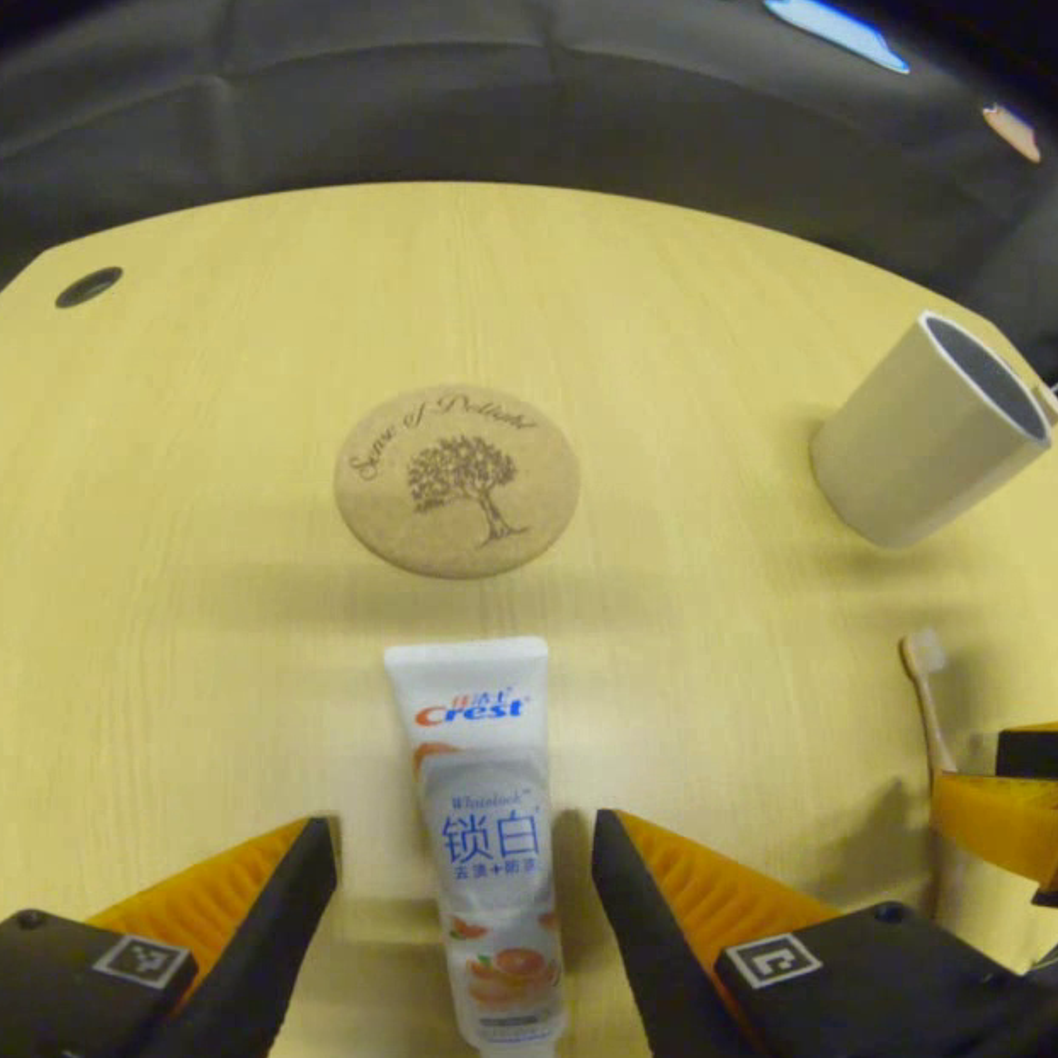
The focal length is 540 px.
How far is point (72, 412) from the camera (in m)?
0.219
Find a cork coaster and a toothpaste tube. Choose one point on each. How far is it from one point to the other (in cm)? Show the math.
Cork coaster: pixel (455, 461), depth ≈ 21.2 cm
Toothpaste tube: pixel (470, 686), depth ≈ 16.5 cm
Gap in the image plane ≈ 9.2 cm
Depth gap = 21.2 - 16.5 = 4.7 cm
Straight-line distance = √(gap in the image plane² + depth gap²) = √(9.2² + 4.7²) = 10.3 cm
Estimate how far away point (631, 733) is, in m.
0.174
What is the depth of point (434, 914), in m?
0.144
